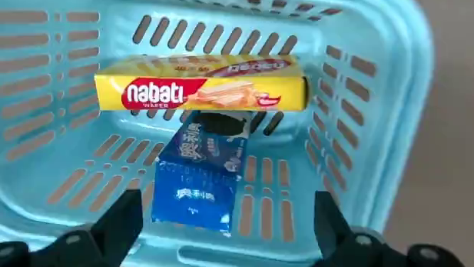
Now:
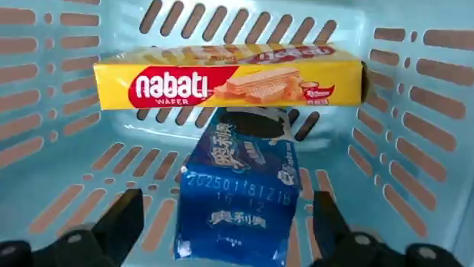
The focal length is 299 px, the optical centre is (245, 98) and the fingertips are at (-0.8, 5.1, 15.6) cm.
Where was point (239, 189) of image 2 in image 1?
[196, 174]
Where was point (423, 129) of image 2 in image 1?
[345, 132]
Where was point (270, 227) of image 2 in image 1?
[217, 200]
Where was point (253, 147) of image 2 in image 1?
[214, 143]
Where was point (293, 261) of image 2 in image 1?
[244, 226]
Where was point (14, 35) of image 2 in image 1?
[32, 54]
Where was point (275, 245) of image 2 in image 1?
[221, 213]
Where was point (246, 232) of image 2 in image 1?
[201, 204]
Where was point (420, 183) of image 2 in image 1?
[340, 172]
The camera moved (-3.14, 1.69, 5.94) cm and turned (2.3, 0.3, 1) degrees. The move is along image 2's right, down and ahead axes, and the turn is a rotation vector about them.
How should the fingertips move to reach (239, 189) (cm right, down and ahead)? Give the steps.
In image 1: (196, 174)
Lens distortion: small
With the camera's turn undone = (196, 174) rotated by (-2.3, -0.3, -1) degrees = (195, 188)
Shift in x = 195 - 239 = -44 px
Pixels from centre = 195 - 245 = -50 px
Depth = (focal length × move right - pixels from centre × move ahead) / shift = (299 × (-3.14) - (-50) × 5.94) / (-44) = (-938.86 - (-297)) / (-44) = -641.86 / (-44) = 14.6 cm
Right of the camera = (x - centre x) × depth / focal length = (239 - 245) × 14.6 / 299 = -0.3 cm
Down from the camera = (y - centre y) × depth / focal length = (189 - 98) × 14.6 / 299 = 4.4 cm
Offset = (right, down, depth) - fingertips = (-0.3, 4.4, 14.6) - (-0.8, 5.1, 15.6) = (0.5, -0.7, -1.0) cm
Would the fingertips close on that exact spot? yes
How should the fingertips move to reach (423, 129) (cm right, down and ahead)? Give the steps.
In image 1: (345, 132)
Lens distortion: small
With the camera's turn undone = (345, 132) rotated by (-2.3, -0.3, -1) degrees = (344, 142)
Shift in x = 344 - 423 = -79 px
Pixels from centre = 344 - 245 = 99 px
Depth = (focal length × move right - pixels from centre × move ahead) / shift = (299 × (-3.14) - 99 × 5.94) / (-79) = (-938.86 - 588.06) / (-79) = -1526.92 / (-79) = 19.3 cm
Right of the camera ≈ 11.6 cm
Down from the camera ≈ 2.0 cm
Offset = (right, down, depth) - fingertips = (11.6, 2.0, 19.3) - (-0.8, 5.1, 15.6) = (12.4, -3.1, 3.7) cm
Would the fingertips close on that exact spot? no
